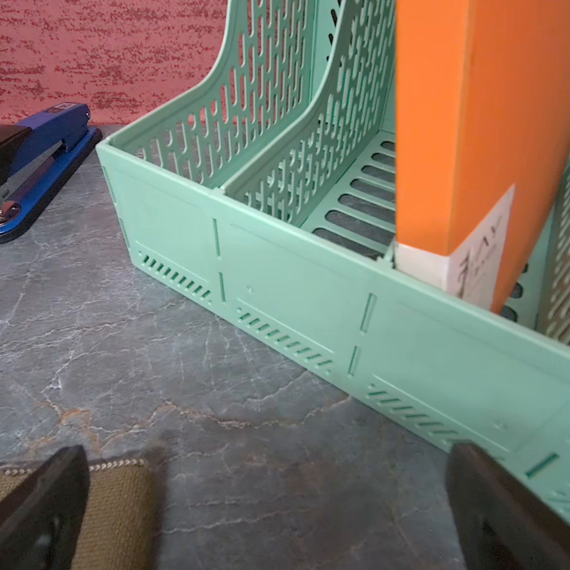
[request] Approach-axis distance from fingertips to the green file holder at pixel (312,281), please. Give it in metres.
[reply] 0.082 m.
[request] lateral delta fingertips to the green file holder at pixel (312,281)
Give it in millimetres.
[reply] Right 21 mm.
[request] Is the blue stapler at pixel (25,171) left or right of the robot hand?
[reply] Left.
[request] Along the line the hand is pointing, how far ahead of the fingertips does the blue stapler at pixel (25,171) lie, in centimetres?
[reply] 24.2 cm.
